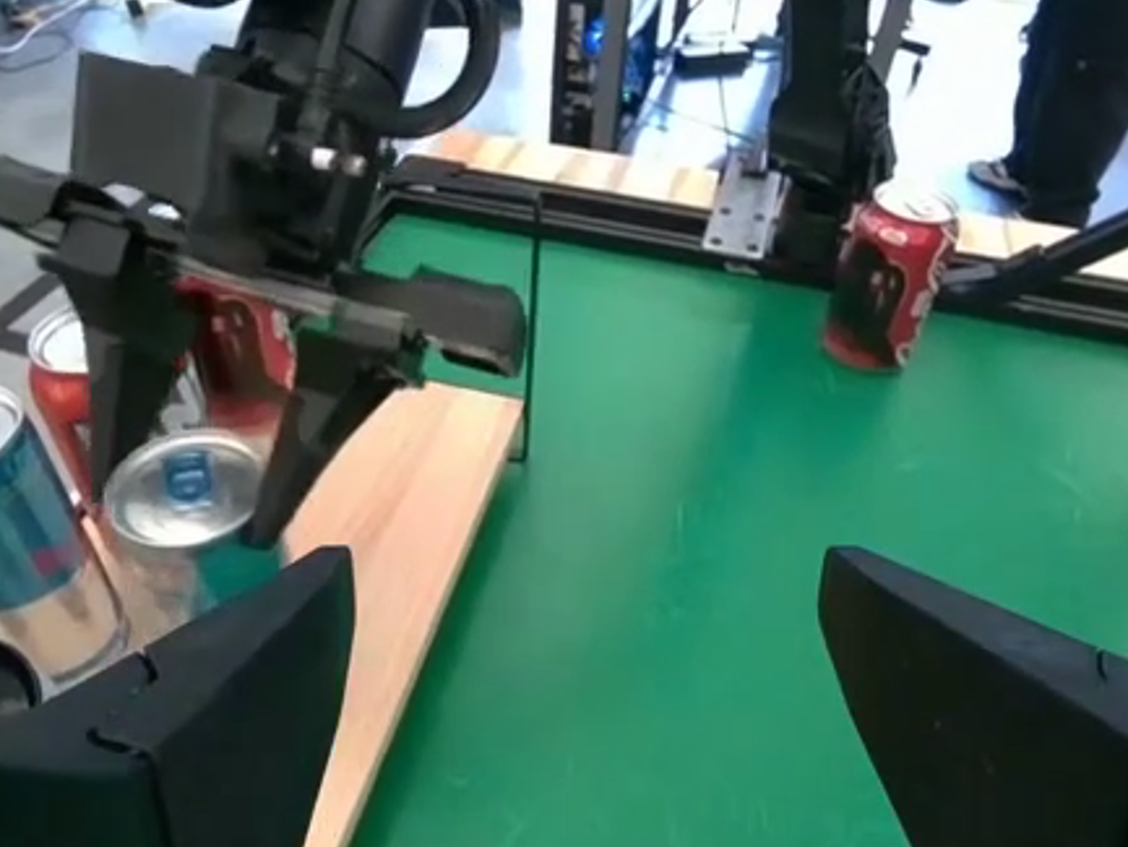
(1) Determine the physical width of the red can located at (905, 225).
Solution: 65 mm
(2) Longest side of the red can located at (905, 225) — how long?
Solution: 130 mm
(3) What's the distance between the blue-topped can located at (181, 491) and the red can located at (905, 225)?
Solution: 471 mm
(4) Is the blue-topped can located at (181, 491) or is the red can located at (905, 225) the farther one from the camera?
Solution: the red can
